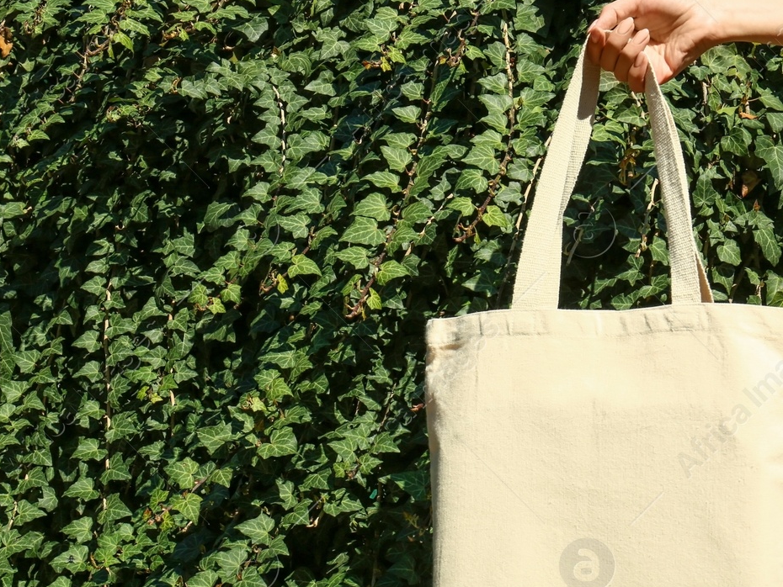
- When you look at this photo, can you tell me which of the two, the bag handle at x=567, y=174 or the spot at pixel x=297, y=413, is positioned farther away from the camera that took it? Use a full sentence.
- From the camera's viewpoint, the farther of the bag handle at x=567, y=174 and the spot at pixel x=297, y=413 is the spot at pixel x=297, y=413.
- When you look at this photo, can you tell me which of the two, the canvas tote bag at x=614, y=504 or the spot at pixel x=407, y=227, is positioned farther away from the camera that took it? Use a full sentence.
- From the camera's viewpoint, the farther of the canvas tote bag at x=614, y=504 and the spot at pixel x=407, y=227 is the spot at pixel x=407, y=227.
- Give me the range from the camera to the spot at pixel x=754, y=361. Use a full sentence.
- Relative to the camera, the spot at pixel x=754, y=361 sits at a depth of 128 cm.
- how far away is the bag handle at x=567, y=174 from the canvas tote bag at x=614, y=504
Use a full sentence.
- The distance separating the canvas tote bag at x=614, y=504 and the bag handle at x=567, y=174 is roughly 32 cm.
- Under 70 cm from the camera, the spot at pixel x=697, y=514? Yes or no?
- No
